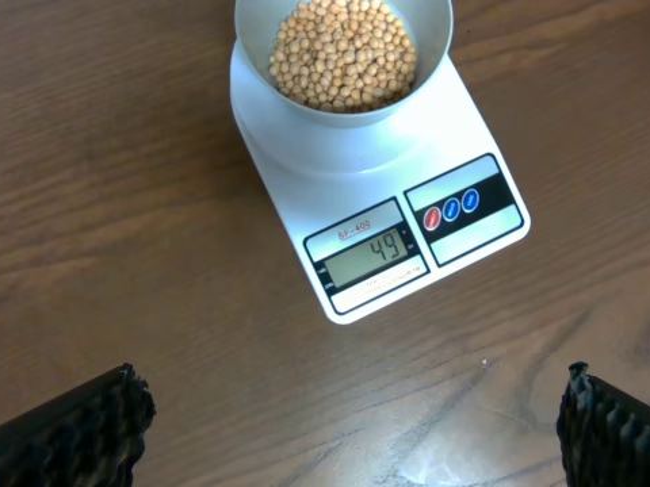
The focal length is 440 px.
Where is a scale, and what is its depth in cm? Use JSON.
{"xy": [396, 195], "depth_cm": 28.9}
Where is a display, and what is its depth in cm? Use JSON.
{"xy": [379, 250], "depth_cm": 28.7}
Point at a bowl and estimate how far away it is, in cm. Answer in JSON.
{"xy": [434, 35], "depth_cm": 25.9}
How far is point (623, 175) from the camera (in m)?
0.322
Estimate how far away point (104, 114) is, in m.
0.310
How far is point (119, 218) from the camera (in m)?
0.299
